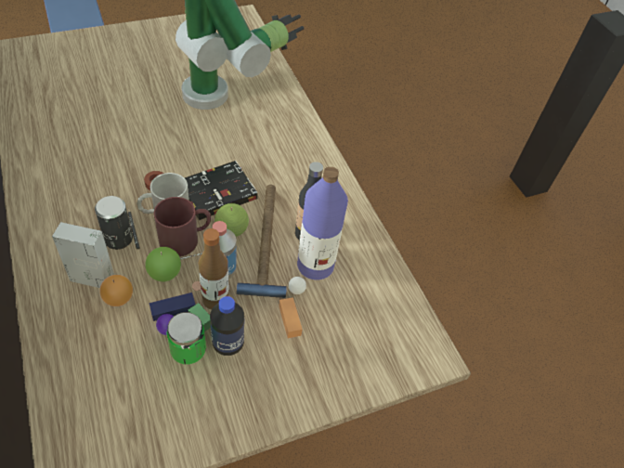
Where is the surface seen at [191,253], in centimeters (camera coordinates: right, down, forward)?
(-28.3, 4.5, 138.6)

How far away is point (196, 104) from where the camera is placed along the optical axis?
1686 millimetres

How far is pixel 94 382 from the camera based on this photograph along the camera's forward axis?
116.9 centimetres

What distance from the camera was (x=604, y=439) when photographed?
212.0 cm

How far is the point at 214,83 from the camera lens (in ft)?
5.50

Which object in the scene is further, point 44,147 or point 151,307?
point 44,147

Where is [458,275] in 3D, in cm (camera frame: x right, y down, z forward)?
(61.3, 17.3, 250.8)

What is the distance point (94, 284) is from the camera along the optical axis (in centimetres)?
129.6

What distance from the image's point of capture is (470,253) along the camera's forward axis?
258.9 cm

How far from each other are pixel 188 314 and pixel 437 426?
1253mm

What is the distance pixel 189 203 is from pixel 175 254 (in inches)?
4.90

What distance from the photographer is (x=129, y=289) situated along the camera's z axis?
4.122 feet

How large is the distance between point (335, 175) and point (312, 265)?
0.26 m

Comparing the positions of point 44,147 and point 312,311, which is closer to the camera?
point 312,311

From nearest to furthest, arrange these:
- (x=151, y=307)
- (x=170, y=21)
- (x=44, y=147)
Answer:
(x=151, y=307), (x=44, y=147), (x=170, y=21)

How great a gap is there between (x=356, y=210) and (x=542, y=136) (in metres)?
1.47

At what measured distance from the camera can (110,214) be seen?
127.9 centimetres

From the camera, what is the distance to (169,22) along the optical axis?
195.6 centimetres

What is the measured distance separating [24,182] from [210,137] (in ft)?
1.61

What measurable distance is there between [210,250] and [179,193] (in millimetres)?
354

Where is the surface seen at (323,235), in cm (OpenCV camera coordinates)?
(2.4, 0.3, 124.2)

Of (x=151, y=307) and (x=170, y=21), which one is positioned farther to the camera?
(x=170, y=21)

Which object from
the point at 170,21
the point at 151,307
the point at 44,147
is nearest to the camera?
the point at 151,307
